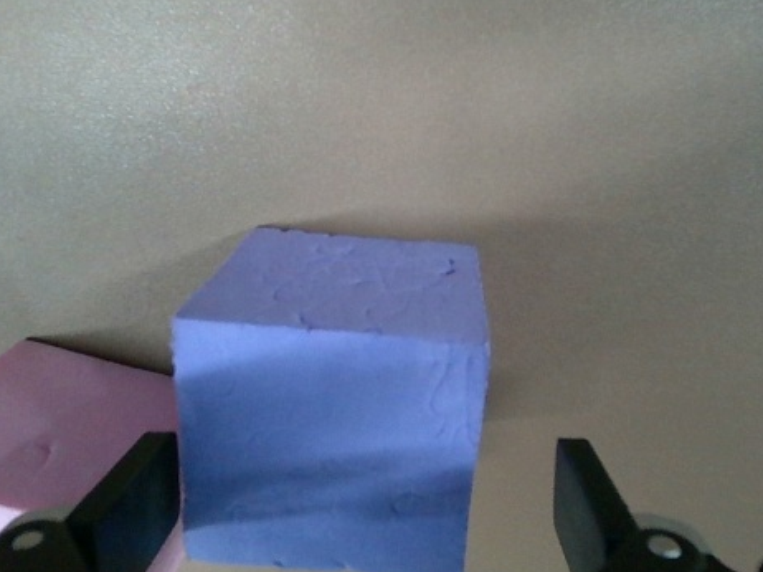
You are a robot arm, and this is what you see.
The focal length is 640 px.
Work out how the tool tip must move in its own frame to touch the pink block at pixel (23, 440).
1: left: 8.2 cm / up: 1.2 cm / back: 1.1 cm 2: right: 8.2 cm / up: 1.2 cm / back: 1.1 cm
1
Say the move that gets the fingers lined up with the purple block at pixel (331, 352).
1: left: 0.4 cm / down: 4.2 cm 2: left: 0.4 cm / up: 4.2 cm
2
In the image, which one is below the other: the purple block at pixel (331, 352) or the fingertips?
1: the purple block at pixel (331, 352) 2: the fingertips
2
